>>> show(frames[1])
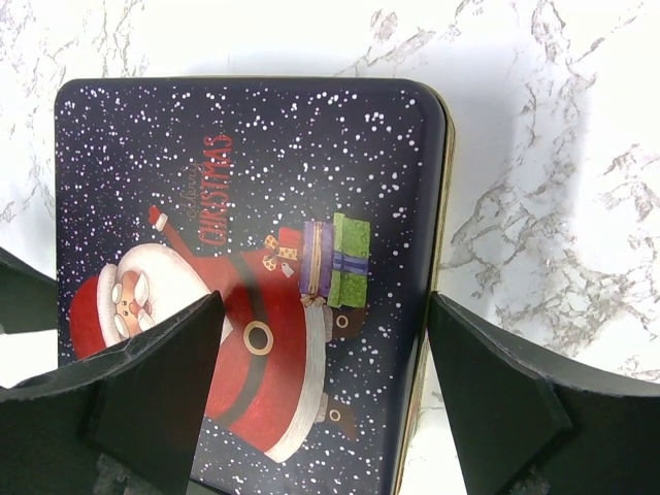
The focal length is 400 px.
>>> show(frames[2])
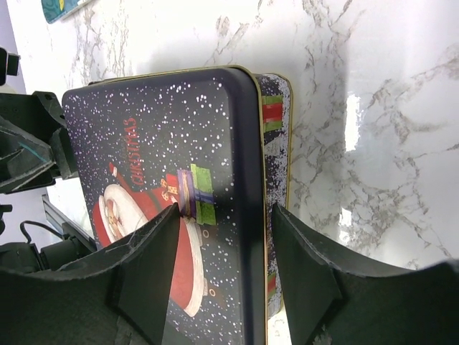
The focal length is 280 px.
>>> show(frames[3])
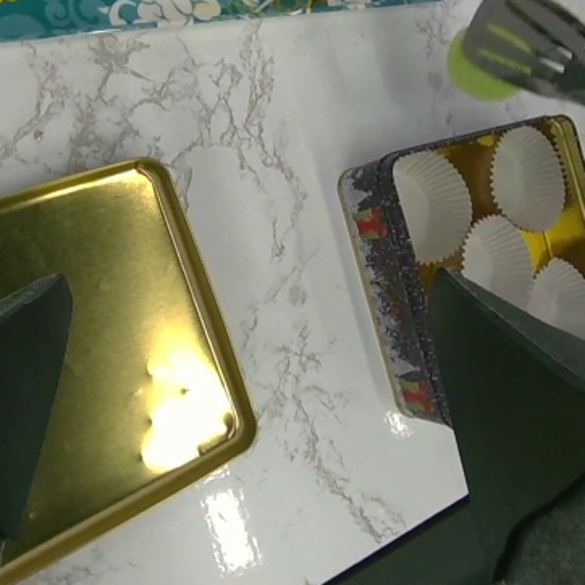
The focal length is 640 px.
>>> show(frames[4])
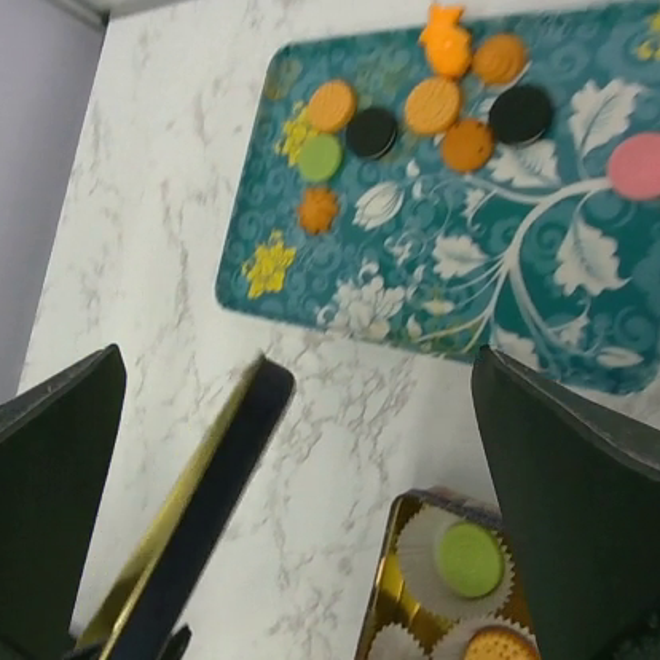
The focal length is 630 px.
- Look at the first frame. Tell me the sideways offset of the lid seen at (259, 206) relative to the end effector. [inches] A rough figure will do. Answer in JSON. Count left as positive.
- {"left_in": 1}
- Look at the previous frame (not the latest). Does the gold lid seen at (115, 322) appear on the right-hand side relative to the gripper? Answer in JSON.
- {"result": false}
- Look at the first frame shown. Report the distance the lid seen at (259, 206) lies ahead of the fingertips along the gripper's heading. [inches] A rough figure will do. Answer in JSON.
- {"result_in": 1}
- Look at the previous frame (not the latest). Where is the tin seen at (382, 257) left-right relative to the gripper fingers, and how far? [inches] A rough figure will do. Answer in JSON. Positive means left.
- {"left_in": -3}
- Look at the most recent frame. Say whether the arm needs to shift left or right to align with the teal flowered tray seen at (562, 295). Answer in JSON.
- {"result": "right"}
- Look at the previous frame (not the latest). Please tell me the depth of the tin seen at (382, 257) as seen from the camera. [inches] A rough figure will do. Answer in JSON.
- {"result_in": 15}
